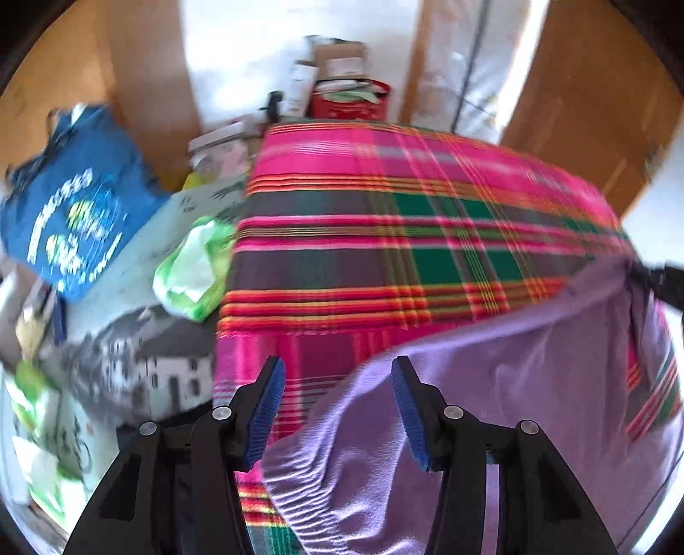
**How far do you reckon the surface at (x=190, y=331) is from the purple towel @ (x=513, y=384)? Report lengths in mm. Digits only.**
337

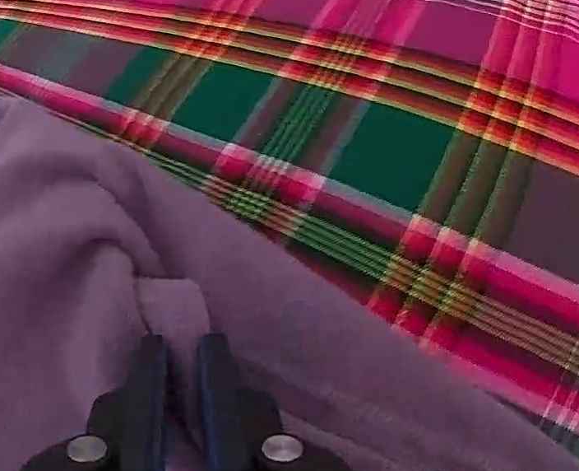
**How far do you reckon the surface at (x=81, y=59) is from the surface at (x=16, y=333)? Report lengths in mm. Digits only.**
179

